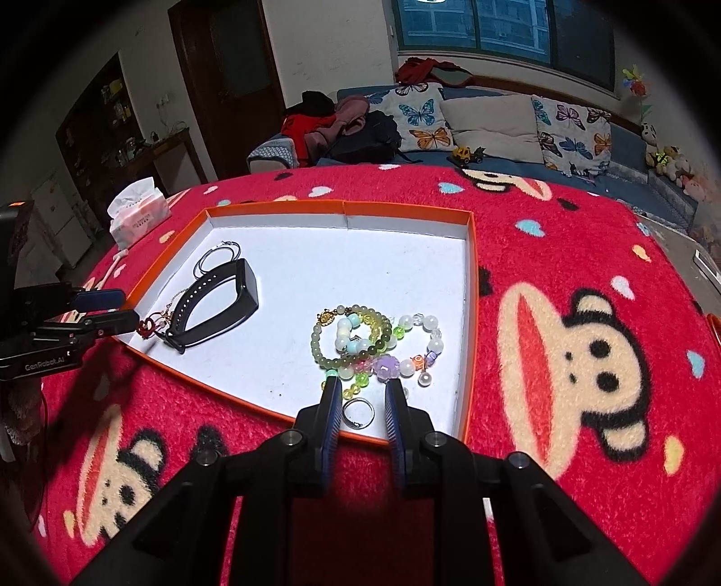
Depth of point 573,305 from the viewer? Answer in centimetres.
17.1 cm

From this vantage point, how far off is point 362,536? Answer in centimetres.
10.7 cm

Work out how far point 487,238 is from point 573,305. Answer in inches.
4.0 in

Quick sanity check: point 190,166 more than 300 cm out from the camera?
no

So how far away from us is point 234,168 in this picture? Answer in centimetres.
218.3 cm

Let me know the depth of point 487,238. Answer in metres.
0.233 m

